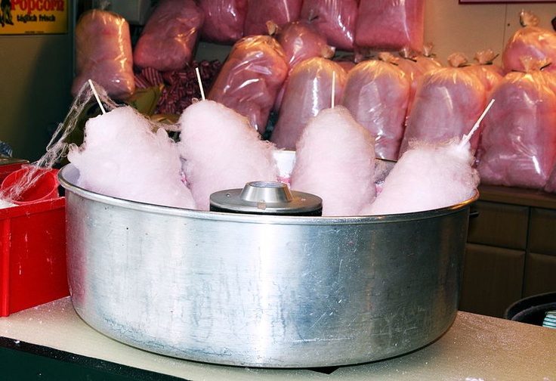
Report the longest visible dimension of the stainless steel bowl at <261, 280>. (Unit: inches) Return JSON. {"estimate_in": 23.9}
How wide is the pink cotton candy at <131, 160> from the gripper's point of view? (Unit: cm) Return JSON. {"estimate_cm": 14.0}
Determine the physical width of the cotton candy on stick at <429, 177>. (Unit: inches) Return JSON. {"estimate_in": 5.0}
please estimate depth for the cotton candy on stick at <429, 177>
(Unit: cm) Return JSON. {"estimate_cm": 197.7}
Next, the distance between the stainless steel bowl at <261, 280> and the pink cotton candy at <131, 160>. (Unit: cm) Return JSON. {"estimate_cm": 35.5}
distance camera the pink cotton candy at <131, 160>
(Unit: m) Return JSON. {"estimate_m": 1.952}
